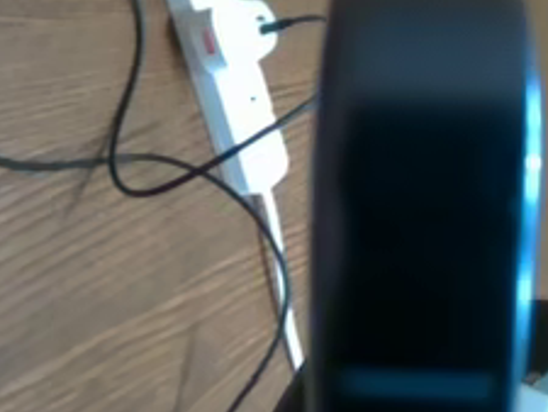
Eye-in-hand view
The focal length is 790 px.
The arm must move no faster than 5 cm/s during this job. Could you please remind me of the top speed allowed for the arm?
5 cm/s
Give me the depth of the socket at (225,64). Use cm. No need to be exact. Number only.
58
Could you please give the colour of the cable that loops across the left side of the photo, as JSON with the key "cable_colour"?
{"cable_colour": "black"}
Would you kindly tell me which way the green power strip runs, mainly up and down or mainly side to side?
The power strip is white rather than green, and it runs mainly up and down.
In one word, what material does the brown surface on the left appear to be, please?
Wood
